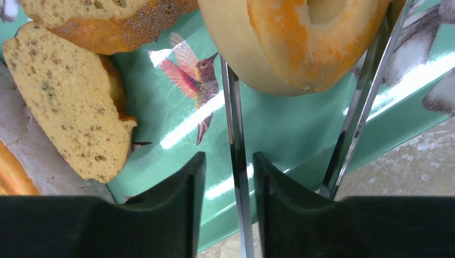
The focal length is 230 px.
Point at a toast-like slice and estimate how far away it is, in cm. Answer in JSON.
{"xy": [67, 78], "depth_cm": 14.4}
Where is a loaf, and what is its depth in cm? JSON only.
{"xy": [108, 26], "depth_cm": 11.1}
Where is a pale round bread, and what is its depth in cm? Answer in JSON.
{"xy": [291, 43], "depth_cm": 7.1}
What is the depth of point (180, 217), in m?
0.076
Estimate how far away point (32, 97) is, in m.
0.157
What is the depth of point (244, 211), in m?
0.142
